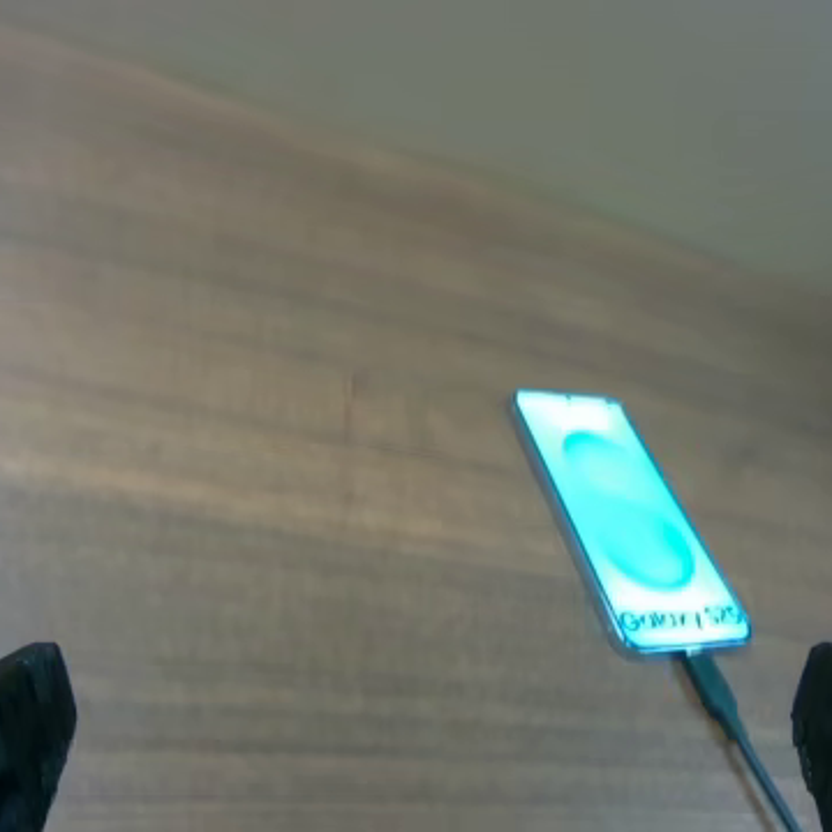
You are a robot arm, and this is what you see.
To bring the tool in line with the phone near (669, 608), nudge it right.
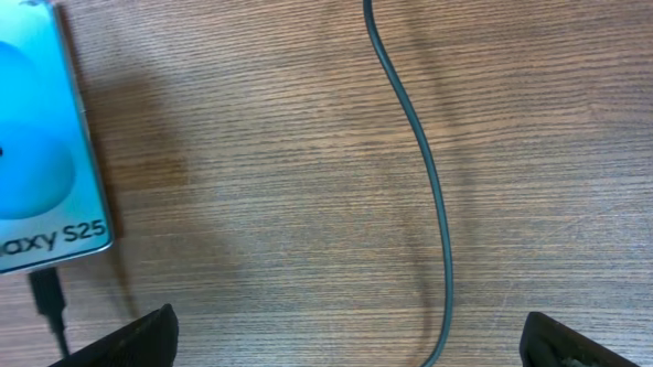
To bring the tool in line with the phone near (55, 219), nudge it left.
